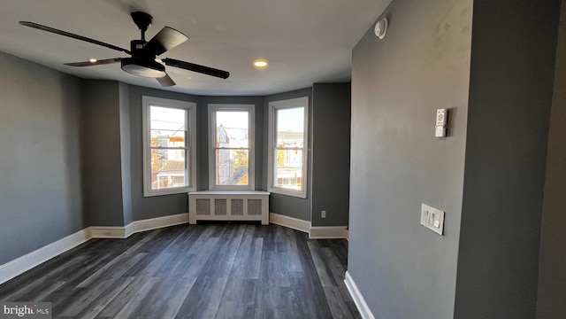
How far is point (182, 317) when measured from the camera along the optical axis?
79.7 inches

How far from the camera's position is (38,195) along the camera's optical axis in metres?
2.92

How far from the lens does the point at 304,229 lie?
13.5 feet

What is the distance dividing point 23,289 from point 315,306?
9.59 feet

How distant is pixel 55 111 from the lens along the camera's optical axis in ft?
10.3

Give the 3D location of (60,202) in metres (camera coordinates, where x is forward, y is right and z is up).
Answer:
(3.22, -3.04, -0.59)

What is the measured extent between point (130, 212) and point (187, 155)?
52.4 inches

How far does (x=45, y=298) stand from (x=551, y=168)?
3.88m

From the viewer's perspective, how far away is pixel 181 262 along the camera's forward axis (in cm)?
298

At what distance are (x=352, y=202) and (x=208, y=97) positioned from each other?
3.48 m

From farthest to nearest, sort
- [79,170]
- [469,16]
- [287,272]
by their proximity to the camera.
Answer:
[79,170]
[287,272]
[469,16]

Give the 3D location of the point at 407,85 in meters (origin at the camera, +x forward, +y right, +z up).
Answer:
(1.41, 0.74, 0.44)

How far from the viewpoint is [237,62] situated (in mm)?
2732

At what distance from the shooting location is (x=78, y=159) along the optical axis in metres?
3.51

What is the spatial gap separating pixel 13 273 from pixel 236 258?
2414 mm

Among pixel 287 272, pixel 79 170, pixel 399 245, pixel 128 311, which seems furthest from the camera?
pixel 79 170

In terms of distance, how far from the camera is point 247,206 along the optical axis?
4.46 meters

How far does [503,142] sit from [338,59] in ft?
6.50

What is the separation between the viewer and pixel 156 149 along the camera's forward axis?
165 inches

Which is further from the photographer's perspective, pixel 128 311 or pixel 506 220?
pixel 128 311

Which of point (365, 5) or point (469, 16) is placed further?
point (365, 5)

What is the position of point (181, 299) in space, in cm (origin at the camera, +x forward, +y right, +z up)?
(227, -97, -134)
